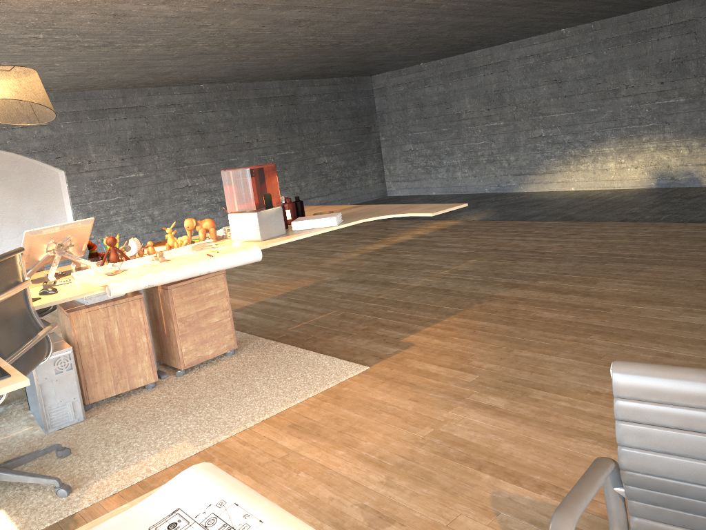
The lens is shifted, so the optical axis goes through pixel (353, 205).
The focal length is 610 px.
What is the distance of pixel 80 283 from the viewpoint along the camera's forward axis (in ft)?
10.3

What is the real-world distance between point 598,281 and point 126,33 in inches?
180

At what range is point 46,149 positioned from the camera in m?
8.71

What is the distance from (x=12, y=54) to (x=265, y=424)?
4.77m

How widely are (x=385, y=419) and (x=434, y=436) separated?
0.29 meters

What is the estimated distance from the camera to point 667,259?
188 inches

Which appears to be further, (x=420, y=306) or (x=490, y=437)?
(x=420, y=306)

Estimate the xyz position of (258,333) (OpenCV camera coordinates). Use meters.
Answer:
(-0.68, 0.91, 4.35)

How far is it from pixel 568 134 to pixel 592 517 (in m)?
8.75

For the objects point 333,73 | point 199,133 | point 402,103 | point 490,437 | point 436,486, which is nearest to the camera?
point 436,486

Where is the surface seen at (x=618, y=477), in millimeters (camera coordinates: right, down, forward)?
(459, 469, 1052)

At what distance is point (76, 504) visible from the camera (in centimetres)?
241

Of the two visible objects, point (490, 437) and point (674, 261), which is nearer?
point (490, 437)

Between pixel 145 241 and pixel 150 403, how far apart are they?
6.72m

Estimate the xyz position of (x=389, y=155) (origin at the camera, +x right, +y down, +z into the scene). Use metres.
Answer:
(0.78, -1.07, 13.03)

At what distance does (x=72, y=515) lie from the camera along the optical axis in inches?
92.5

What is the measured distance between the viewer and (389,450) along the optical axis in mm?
2496

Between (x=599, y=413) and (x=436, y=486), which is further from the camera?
(x=599, y=413)

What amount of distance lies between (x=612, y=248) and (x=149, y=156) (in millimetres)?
7125

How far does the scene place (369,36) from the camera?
7752mm

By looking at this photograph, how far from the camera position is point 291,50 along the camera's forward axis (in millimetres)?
7995

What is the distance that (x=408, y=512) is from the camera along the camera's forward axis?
2.08 metres

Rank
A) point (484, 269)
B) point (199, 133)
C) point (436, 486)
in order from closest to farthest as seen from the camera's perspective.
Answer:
point (436, 486) → point (484, 269) → point (199, 133)
